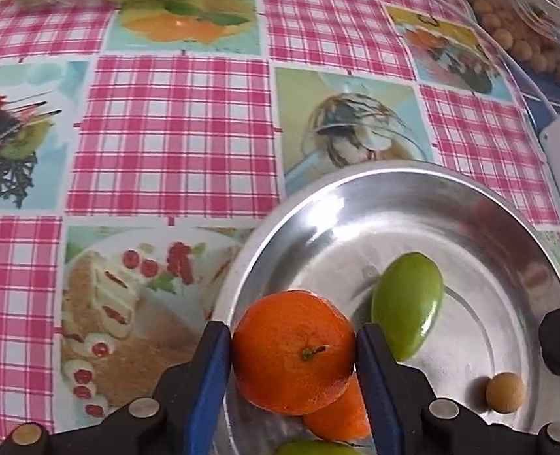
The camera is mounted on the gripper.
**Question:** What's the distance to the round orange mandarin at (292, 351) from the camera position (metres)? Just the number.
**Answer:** 0.111

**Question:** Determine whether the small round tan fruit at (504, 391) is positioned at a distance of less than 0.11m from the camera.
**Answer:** no

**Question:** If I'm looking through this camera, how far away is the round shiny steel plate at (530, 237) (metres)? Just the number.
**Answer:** 0.226

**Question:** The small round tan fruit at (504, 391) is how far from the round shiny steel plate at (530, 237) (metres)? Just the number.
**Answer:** 0.101

